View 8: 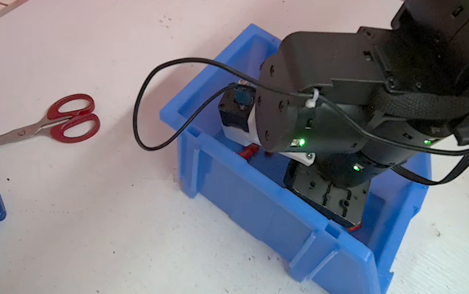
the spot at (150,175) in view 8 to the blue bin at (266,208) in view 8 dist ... 15 cm
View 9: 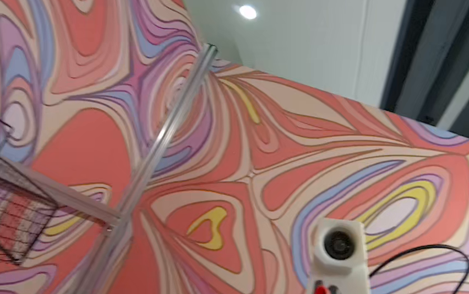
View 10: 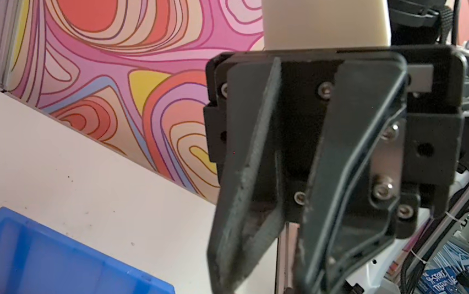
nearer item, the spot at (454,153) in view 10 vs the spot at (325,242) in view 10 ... the spot at (325,242) in view 10
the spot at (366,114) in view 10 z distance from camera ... 12 cm
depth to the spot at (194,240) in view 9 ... 87 cm
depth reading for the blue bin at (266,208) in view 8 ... 33 cm
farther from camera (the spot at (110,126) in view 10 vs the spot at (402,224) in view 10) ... the spot at (110,126) in view 10
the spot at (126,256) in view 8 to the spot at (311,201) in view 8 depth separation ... 5 cm
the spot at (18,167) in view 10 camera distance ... 62 cm
